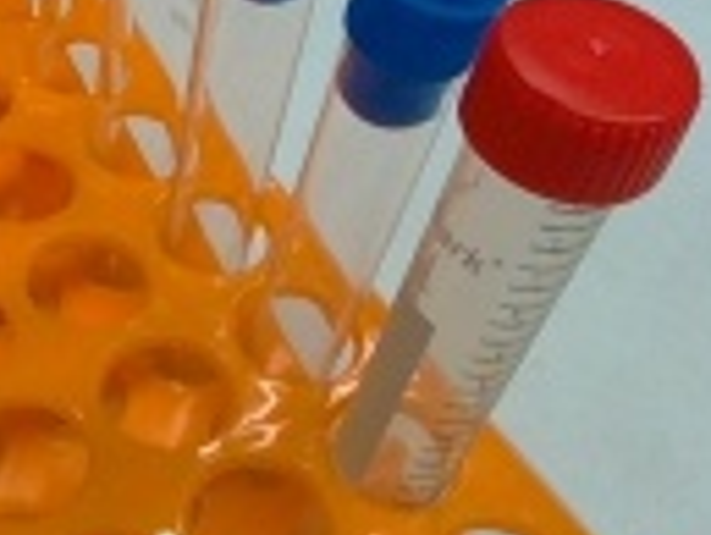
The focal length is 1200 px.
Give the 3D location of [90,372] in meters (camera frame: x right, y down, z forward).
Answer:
(-0.037, 0.014, 0.165)

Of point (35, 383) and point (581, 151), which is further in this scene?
point (35, 383)

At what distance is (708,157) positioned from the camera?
311 mm

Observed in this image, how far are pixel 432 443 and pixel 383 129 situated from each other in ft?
0.13

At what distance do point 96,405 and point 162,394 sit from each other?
0.041 feet

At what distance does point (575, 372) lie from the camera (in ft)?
0.83

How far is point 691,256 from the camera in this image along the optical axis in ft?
0.94

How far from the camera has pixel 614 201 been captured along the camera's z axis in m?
0.12

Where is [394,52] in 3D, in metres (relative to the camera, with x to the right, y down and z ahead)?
(0.004, -0.023, 0.129)

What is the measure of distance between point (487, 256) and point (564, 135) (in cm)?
2.0

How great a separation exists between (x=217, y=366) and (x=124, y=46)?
5.0cm

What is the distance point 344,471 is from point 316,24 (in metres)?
0.17

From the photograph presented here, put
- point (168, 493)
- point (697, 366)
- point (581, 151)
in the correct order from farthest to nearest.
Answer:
point (697, 366)
point (168, 493)
point (581, 151)

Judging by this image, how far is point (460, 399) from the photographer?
0.15 m

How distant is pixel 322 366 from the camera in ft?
0.58

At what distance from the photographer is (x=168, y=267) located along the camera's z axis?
18.2 cm

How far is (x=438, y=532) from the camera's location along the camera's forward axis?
164 millimetres

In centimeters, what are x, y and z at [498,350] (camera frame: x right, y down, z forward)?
(1.5, 0.9, 14.0)

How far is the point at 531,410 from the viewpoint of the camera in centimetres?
24.4

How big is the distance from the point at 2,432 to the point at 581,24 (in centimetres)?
9.3

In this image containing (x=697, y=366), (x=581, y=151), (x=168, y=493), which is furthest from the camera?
(x=697, y=366)

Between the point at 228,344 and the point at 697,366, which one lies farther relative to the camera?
the point at 697,366
